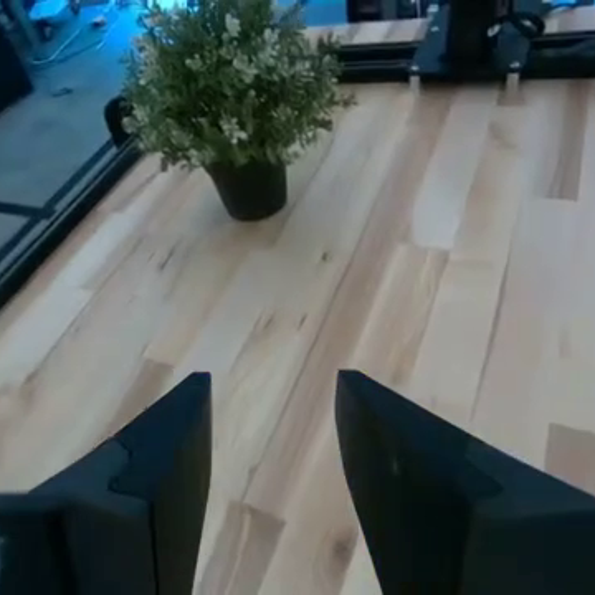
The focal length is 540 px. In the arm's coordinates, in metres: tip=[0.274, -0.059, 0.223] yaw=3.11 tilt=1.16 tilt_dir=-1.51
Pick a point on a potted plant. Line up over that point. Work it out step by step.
Potted plant: pixel (233, 91)
Going straight down, the gripper lands: below the image
Offset right in the image ≈ -0.025 m
Offset up in the image ≈ 0.338 m
Image right, in the arm's axes = (cos(yaw), sin(yaw)) = (cos(3.11), sin(3.11)) = (-1.000, 0.032)
Image up, in the arm's axes = (-sin(yaw), cos(yaw)) = (-0.032, -1.000)
Move = offset right × image right + offset up × image up = -0.025 × (-1.000, 0.032) + 0.338 × (-0.032, -1.000) = (0.014, -0.339) m
Goal = tip + move = (0.274, -0.059) + (0.014, -0.339) = (0.288, -0.398) m
Distance to move = √(0.014² + (-0.339)²) = 0.339 m
Lined up before the move (within 0.02 m)? 0.339 ≥ 0.02, so no
